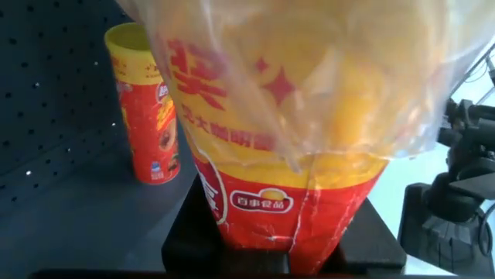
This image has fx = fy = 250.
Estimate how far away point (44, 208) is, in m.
0.314
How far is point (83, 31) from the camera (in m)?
0.283
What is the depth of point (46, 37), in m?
0.254
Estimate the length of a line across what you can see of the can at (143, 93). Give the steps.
Real size ≈ 21.1 cm
Edge pixels: (128, 23), (164, 182)
Size in pixels = sqrt((164 - 128)^2 + (182 - 23)^2) = 163 px
